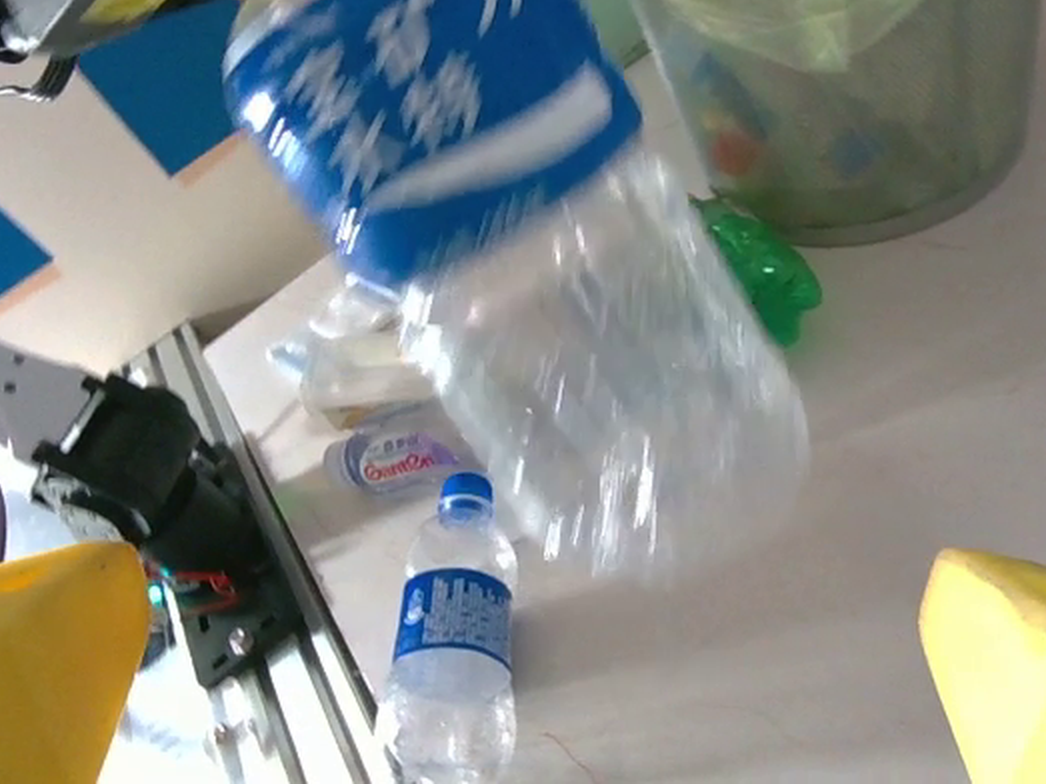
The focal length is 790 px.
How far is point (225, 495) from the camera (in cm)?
52.6
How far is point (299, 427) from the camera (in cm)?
60.1
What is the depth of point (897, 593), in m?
0.350
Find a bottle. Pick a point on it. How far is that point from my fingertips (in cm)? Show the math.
Where the fingertips would meet: at (535, 585), depth: about 9.4 cm
Bottle: at (445, 715), depth: about 34.7 cm
Forward = object depth - fingertip depth = 34.7 - 9.4 = 25.3 cm
Right of the fingertips: about -3.6 cm
Down from the fingertips: about 14.9 cm
Distance = sqrt(forward^2 + right^2 + down^2) = sqrt(25.3^2 + (-3.6)^2 + 14.9^2) = 29.6 cm
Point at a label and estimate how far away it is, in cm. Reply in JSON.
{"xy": [441, 95], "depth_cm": 11.9}
